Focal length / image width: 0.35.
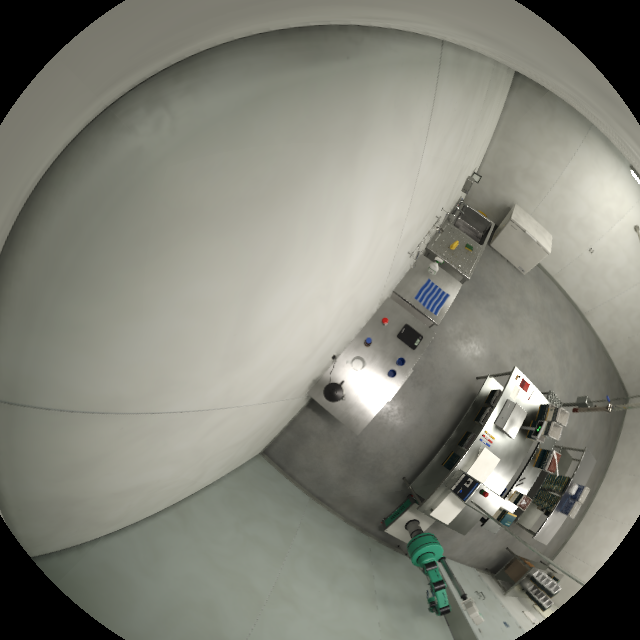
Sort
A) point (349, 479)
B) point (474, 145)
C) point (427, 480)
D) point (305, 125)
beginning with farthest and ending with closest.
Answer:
point (349, 479)
point (427, 480)
point (474, 145)
point (305, 125)

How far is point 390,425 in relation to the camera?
8.424 feet

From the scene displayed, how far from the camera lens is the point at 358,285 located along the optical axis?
3.369 ft

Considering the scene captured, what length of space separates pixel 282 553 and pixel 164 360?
1.988 m

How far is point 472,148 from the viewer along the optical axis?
1.222 m

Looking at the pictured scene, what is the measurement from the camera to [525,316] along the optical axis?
2700 mm

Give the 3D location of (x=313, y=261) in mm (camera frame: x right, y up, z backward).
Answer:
(-16, 143, -540)

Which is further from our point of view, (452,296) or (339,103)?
(452,296)

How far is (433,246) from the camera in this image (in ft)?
7.420

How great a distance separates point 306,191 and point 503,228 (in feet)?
13.133

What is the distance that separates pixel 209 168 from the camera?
0.192m

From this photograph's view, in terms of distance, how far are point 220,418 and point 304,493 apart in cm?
248.3

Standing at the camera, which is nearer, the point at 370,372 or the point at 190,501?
the point at 190,501

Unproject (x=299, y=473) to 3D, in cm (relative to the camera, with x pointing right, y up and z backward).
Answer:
(-27.0, -202.3, -249.5)

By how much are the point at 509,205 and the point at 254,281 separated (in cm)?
455.1

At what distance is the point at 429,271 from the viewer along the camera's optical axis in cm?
217.4

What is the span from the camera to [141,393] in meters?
0.307

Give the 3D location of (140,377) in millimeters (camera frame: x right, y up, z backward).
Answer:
(-303, -97, -289)

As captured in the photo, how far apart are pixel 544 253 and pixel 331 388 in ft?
12.770

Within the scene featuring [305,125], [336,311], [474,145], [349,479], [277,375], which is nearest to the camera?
[305,125]

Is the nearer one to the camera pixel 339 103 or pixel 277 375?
pixel 339 103

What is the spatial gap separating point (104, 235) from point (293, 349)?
76.1 cm

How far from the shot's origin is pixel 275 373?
0.879 metres
